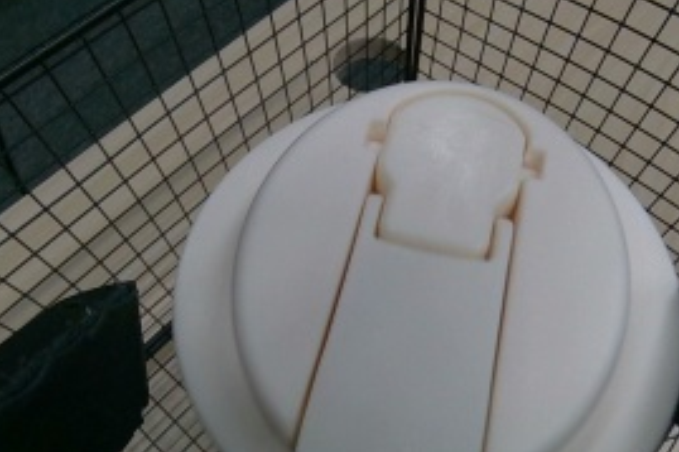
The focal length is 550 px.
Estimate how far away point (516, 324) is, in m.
0.073
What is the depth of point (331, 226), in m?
0.080
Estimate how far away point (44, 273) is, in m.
0.298
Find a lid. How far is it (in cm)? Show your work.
Position in the image: (432, 276)
Opposite edges: (256, 396), (607, 192)
Size in the image = √((607 - 256)² + (396 - 192)²) = 406 px
True size ≈ 5.9 cm
Distance from the camera = focal length · true size / size in the image = 550 · 5.9 / 406 = 8.0 cm
